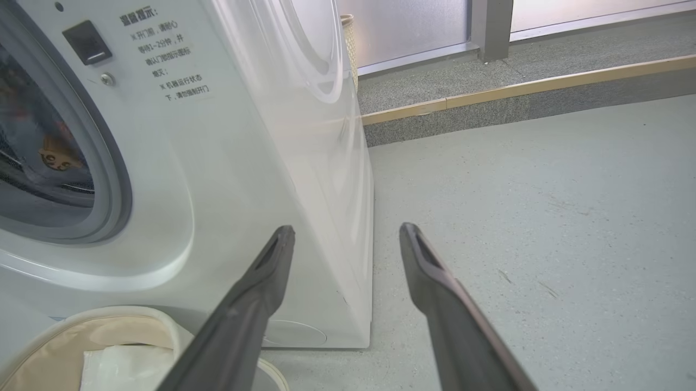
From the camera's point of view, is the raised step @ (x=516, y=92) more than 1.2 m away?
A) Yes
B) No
B
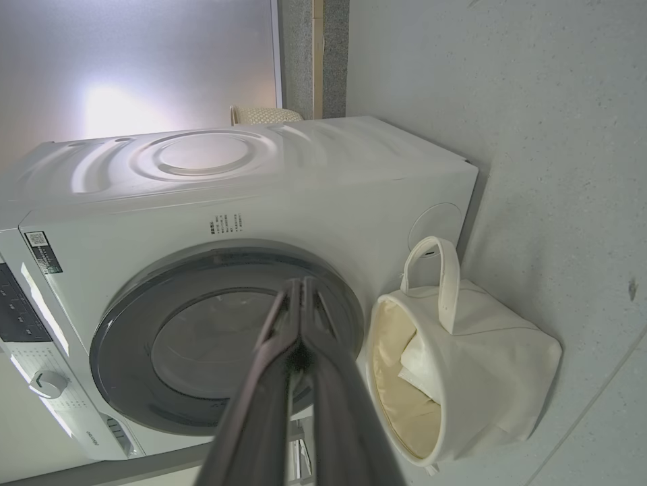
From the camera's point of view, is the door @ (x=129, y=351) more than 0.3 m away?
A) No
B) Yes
B
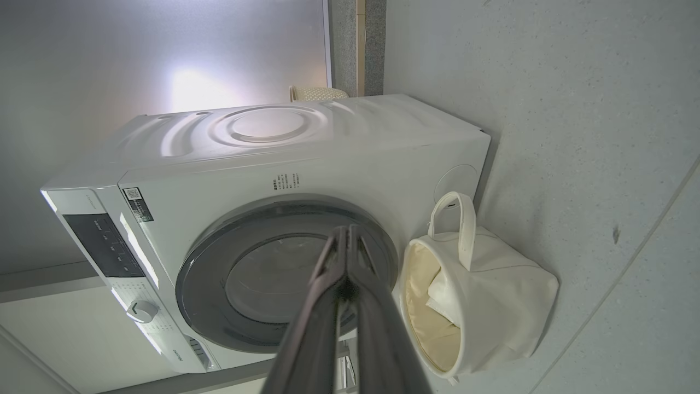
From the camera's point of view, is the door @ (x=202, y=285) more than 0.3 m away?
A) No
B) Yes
B
